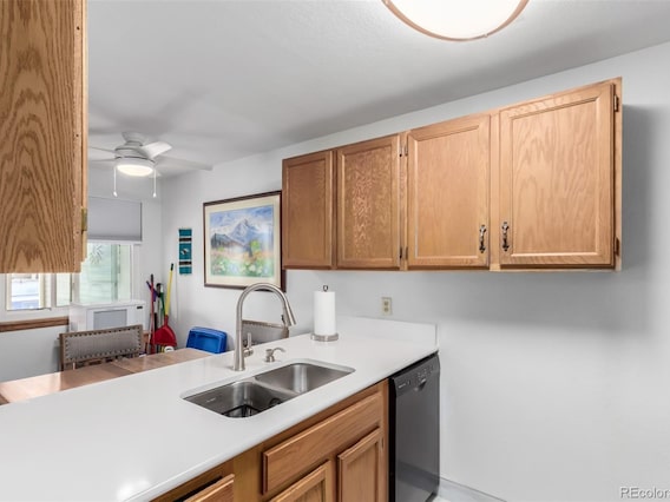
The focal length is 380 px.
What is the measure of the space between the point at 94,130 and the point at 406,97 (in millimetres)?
2090

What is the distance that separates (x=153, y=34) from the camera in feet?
4.95

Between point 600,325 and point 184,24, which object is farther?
point 600,325

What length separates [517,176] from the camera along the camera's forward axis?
1697 mm

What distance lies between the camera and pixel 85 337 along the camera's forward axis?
102 inches

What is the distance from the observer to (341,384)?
1.56 meters

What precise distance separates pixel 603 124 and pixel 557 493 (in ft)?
5.62

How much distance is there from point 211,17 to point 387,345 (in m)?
1.82

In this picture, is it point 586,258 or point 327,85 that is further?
point 327,85

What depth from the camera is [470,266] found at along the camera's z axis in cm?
182

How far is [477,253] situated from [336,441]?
1024mm

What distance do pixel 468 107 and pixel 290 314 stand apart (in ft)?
4.98

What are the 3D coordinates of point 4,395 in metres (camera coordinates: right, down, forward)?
(-1.71, 0.75, 1.90)

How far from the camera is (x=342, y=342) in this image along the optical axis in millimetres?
2346

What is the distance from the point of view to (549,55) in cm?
175

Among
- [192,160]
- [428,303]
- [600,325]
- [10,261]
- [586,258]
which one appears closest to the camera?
[10,261]

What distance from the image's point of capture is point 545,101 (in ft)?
5.35

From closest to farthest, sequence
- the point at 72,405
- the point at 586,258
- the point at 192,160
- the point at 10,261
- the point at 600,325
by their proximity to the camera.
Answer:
the point at 10,261
the point at 72,405
the point at 586,258
the point at 600,325
the point at 192,160

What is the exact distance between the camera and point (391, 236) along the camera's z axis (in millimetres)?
2052

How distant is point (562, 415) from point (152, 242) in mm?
3949

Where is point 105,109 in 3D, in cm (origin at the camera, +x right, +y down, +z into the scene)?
(-138, -85, 223)

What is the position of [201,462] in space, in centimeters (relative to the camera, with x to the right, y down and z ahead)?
(-34, 54, 95)

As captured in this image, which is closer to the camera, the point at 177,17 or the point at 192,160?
the point at 177,17
